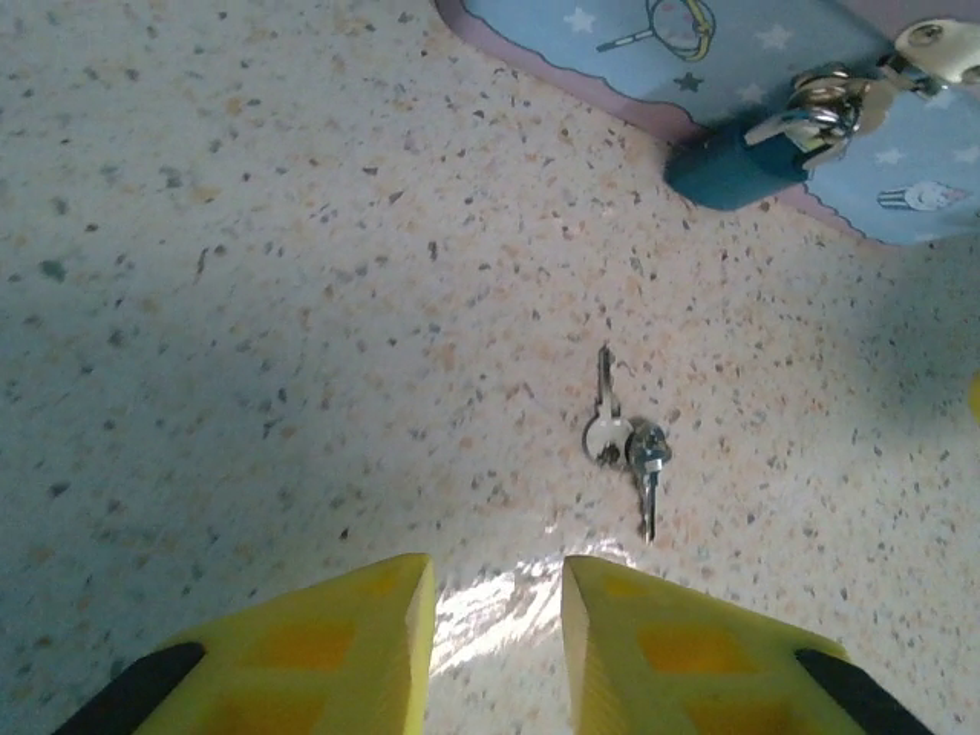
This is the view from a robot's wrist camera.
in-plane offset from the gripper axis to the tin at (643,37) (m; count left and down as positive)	-0.031, -0.078
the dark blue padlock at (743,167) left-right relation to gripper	right
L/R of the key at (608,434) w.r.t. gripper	right
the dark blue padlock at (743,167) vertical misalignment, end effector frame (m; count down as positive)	-0.050
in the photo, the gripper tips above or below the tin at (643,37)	below
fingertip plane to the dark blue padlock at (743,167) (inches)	3.3
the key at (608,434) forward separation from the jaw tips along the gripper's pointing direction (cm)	6.0
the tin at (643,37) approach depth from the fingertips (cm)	8.3
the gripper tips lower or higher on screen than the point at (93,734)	higher
